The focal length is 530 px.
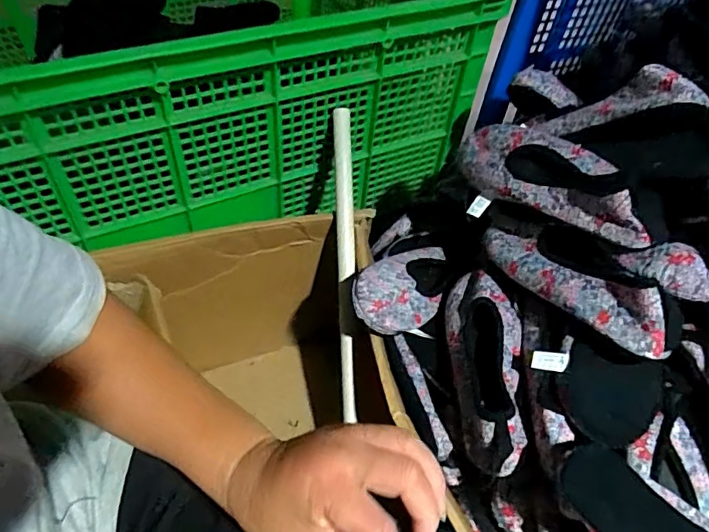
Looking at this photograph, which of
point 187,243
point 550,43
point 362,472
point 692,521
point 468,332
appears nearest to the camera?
point 362,472

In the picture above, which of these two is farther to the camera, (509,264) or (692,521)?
(509,264)

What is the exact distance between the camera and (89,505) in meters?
0.386

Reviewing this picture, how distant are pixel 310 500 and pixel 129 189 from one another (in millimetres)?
525

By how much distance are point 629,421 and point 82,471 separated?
0.477 m

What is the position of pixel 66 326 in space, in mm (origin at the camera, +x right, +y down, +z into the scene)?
(-191, 40, 354)

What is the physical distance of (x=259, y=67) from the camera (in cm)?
65.2

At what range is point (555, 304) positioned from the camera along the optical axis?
570mm

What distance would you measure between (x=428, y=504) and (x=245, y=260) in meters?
0.537

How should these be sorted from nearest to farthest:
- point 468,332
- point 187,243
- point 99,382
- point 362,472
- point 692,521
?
point 362,472 < point 99,382 < point 692,521 < point 468,332 < point 187,243

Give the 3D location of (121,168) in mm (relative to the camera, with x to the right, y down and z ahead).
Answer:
(-290, -122, 666)

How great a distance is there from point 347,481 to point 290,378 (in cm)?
66.1

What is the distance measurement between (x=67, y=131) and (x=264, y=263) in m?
0.309

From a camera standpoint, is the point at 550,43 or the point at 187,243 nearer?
the point at 187,243

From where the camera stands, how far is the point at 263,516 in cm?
31.9

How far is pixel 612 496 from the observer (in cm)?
49.0

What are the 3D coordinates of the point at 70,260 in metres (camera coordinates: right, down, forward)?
(-0.187, -0.004, 0.351)

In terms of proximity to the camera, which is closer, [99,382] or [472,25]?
[99,382]

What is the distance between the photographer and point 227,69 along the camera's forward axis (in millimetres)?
638

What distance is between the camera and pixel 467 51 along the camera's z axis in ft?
2.607

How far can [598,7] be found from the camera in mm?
826

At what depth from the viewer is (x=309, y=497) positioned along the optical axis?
0.304 m

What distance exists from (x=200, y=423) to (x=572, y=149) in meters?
0.485
